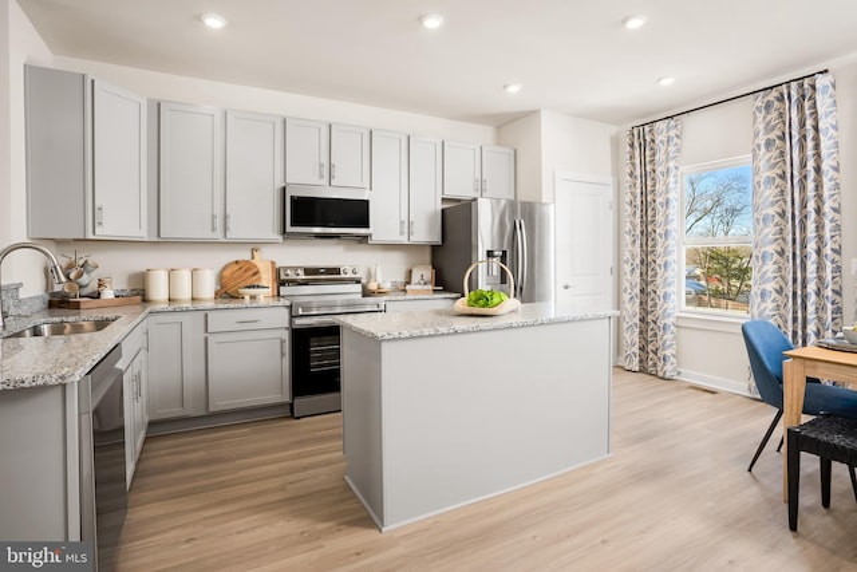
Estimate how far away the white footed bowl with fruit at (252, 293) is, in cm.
367.3
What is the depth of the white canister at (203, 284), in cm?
368.0
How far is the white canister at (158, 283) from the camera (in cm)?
345.9
